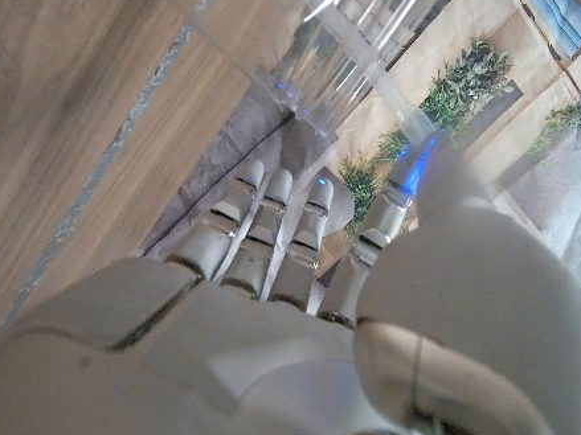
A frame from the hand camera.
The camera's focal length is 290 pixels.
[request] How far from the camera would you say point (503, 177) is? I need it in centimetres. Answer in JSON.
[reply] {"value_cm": 50.3}
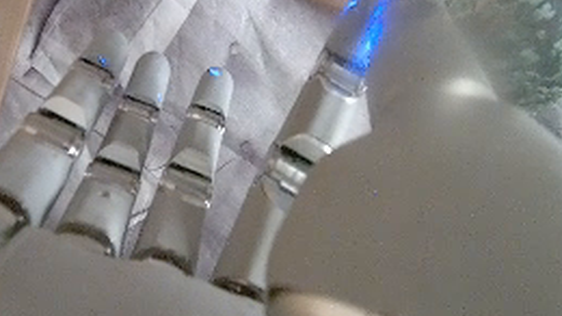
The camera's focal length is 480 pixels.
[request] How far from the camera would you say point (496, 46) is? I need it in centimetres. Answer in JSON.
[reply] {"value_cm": 50.8}
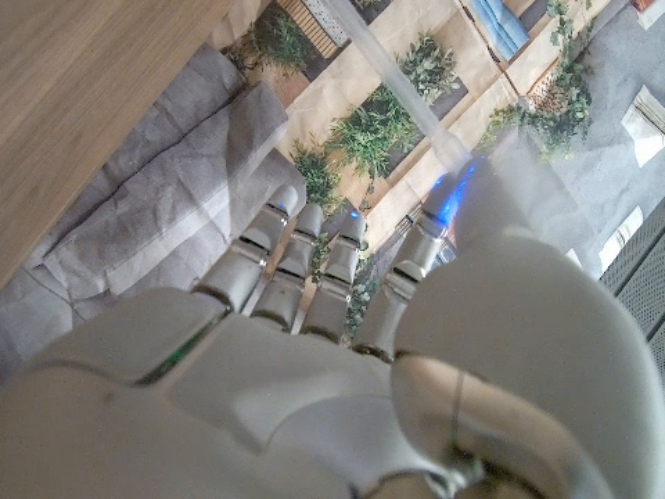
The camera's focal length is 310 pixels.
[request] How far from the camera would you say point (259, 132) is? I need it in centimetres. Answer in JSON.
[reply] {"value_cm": 50.3}
